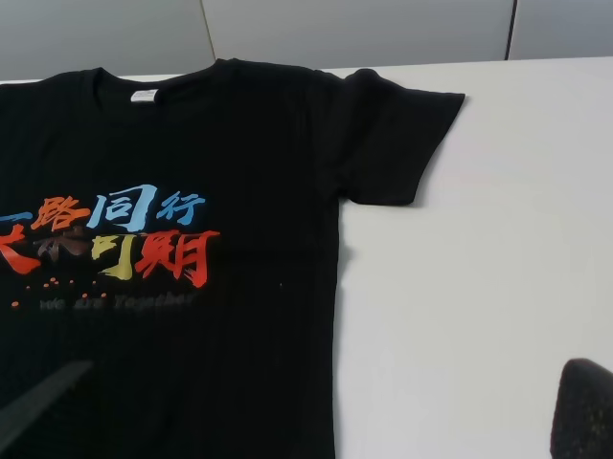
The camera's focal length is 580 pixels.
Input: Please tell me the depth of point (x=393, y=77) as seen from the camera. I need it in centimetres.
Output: I'd estimate 63.9 centimetres.
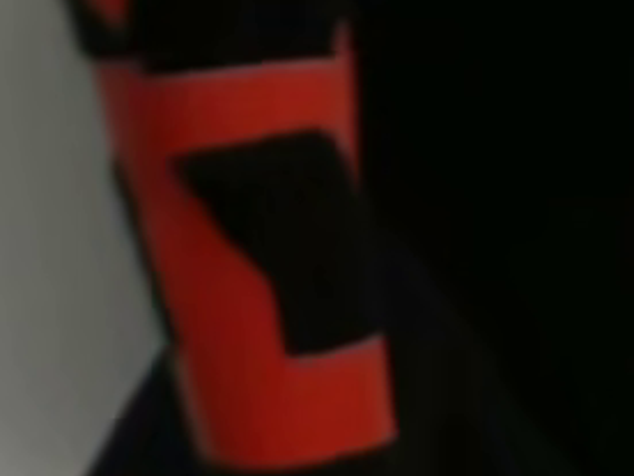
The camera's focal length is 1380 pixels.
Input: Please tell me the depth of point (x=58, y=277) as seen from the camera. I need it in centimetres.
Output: I'd estimate 25.5 centimetres.
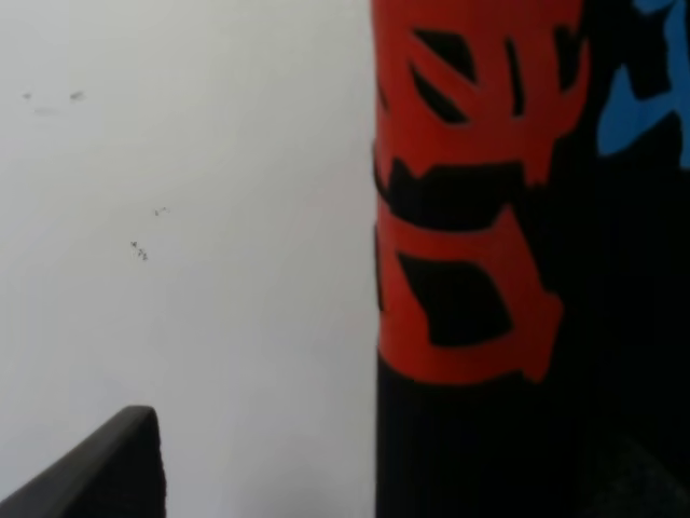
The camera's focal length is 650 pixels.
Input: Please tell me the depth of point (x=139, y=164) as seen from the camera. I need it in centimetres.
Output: I'd estimate 14.8 centimetres.
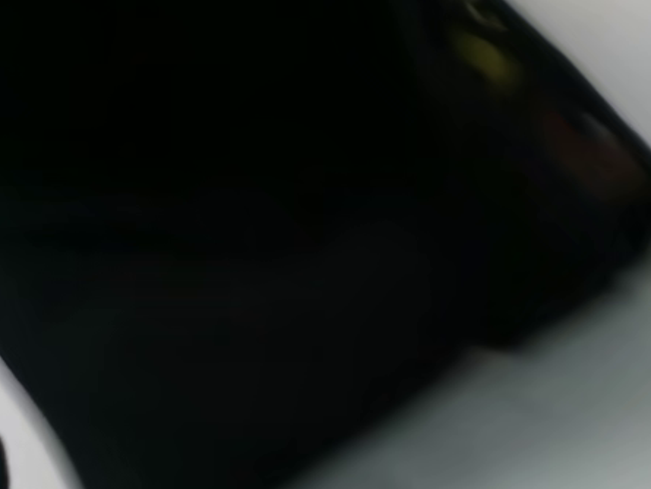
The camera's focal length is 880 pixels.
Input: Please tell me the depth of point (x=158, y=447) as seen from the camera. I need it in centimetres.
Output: I'd estimate 22.9 centimetres.
